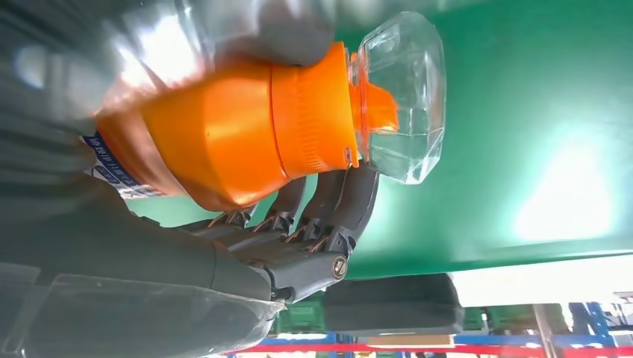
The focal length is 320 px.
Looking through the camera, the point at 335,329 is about 659 mm away.
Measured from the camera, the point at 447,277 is 612 mm away.
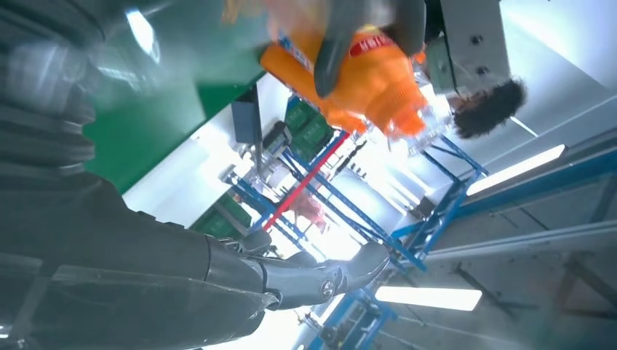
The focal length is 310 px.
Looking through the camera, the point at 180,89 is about 574 mm away.
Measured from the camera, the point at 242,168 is 1212 mm away.
